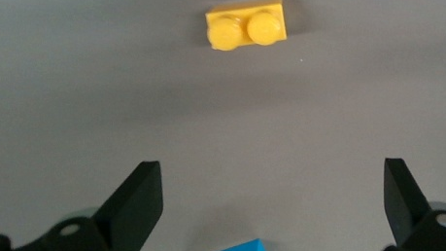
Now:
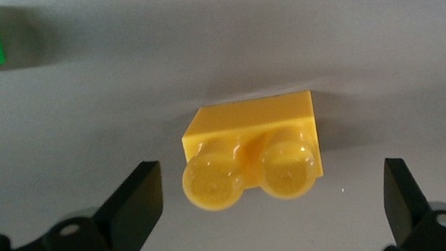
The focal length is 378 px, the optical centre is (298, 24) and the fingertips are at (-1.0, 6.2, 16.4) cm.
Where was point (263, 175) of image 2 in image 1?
[250, 34]
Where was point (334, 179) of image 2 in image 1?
[296, 52]
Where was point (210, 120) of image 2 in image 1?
[221, 8]
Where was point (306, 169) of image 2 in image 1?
[275, 30]
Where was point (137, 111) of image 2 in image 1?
[177, 6]
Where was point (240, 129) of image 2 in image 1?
[239, 11]
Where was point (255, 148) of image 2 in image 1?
[246, 21]
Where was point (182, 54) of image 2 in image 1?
out of view
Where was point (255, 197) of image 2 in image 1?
[246, 50]
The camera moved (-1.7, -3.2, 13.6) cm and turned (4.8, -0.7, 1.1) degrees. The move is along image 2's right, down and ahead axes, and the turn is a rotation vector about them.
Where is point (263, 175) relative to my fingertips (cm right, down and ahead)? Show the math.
Same point in image 1: (250, 34)
Lens distortion: small
Corrected for the turn = (250, 34) rotated by (-4.8, 0.7, -1.1) degrees = (255, 67)
Shift in y = 67 - 175 = -108 px
Pixels from centre = 67 - 24 = 43 px
Depth = (focal length · move down - pixels from centre · move ahead) / shift = (378 · (-3.2) - 43 · 13.6) / (-108) = (-1209.6 - 584.8) / (-108) = -1794.4 / (-108) = 16.6 cm
Right of the camera = (x - centre x) · depth / focal length = (263 - 298) · 16.6 / 378 = -1.5 cm
Down from the camera = (y - centre y) · depth / focal length = (175 - 24) · 16.6 / 378 = 6.6 cm
From the fingertips = (right, down, depth) - fingertips = (-1.5, 6.6, 16.6) - (-1.0, 6.2, 16.4) = (-0.5, 0.4, 0.2) cm
Between the fingers? yes
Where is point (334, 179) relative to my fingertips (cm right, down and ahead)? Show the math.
Same point in image 1: (296, 52)
Lens distortion: small
Corrected for the turn = (296, 52) rotated by (-4.8, 0.7, -1.1) degrees = (301, 84)
Shift in y = 84 - 179 = -95 px
Pixels from centre = 84 - 24 = 60 px
Depth = (focal length · move down - pixels from centre · move ahead) / shift = (378 · (-3.2) - 60 · 13.6) / (-95) = (-1209.6 - 816) / (-95) = -2025.6 / (-95) = 21.3 cm
Right of the camera = (x - centre x) · depth / focal length = (334 - 298) · 21.3 / 378 = 2.0 cm
Down from the camera = (y - centre y) · depth / focal length = (179 - 24) · 21.3 / 378 = 8.7 cm
From the fingertips = (right, down, depth) - fingertips = (2.0, 8.7, 21.3) - (-1.0, 6.2, 16.4) = (3.0, 2.5, 4.9) cm
Between the fingers? no
